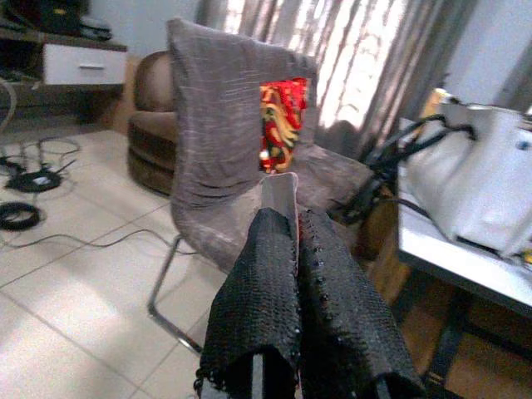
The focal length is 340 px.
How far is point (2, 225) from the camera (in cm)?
121.0
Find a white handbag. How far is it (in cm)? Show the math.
Position in the image: (471, 184)
Edges: (469, 105), (469, 240)
Apparent size = 240 − 105 = 135 px
Physical size ≈ 19.3 cm
Distance from the camera = focal length × physical size / apparent size = 340 × 19.3 / 135 = 48.6 cm
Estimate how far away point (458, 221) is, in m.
0.47
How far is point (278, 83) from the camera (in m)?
1.27
